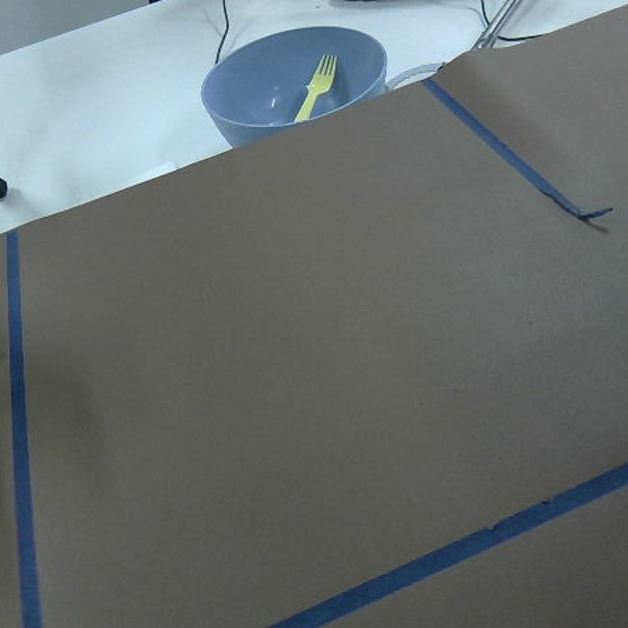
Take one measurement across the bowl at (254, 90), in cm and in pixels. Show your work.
True size ≈ 19.3 cm
Edges: (206, 108), (380, 45)
Size in the image = √((380 - 206)² + (108 - 45)²) = 185 px
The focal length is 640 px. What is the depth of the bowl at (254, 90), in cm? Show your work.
Distance = focal length · true size / size in the image = 640 · 19.3 / 185 = 66.8 cm
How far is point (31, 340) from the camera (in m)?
0.480
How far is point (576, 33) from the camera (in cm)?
59.3
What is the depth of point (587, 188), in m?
0.465
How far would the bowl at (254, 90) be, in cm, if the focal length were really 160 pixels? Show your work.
Distance = focal length · true size / size in the image = 160 · 19.3 / 185 = 16.7 cm
